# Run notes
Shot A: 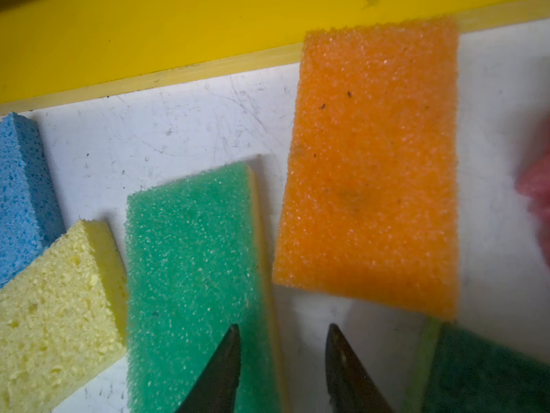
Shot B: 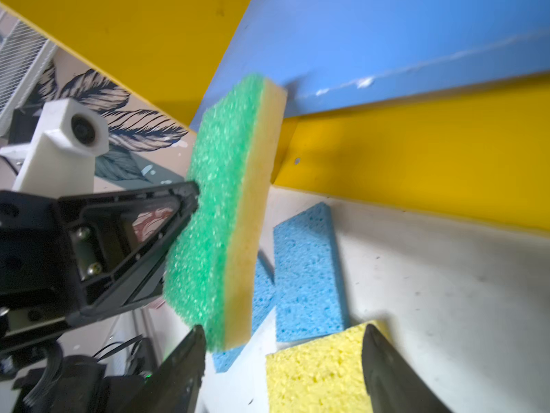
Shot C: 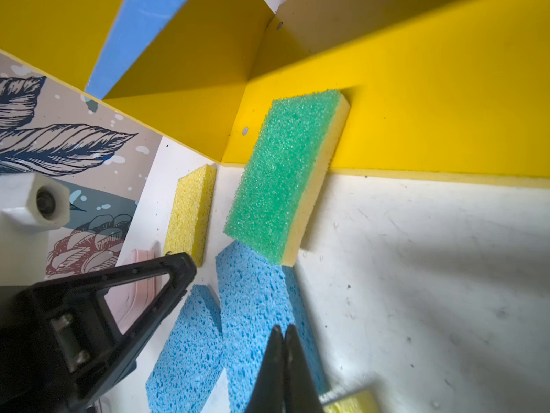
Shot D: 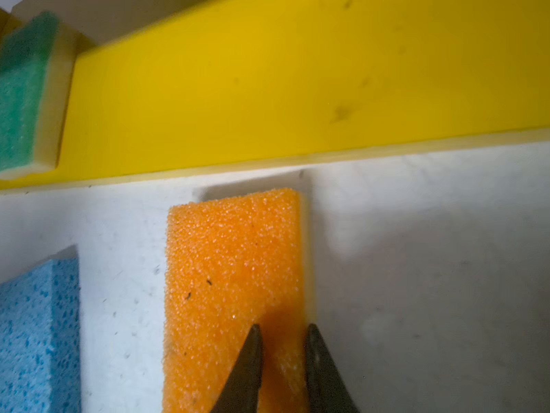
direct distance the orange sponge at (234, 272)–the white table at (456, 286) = 8.8 cm
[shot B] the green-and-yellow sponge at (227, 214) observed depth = 11.1 cm
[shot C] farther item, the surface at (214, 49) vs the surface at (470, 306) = The surface at (214, 49)
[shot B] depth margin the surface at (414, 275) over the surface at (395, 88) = 9.5 cm
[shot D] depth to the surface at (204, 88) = 13.7 cm
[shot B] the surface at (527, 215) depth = 13.4 cm
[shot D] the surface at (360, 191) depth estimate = 10.5 cm
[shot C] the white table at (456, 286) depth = 10.7 cm
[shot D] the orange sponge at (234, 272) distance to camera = 10.1 cm
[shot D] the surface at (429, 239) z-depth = 9.2 cm
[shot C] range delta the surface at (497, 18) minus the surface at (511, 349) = 2.3 cm
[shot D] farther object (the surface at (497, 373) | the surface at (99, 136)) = The surface at (99, 136)
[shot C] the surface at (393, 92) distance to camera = 14.4 cm
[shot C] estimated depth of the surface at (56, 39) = 17.7 cm
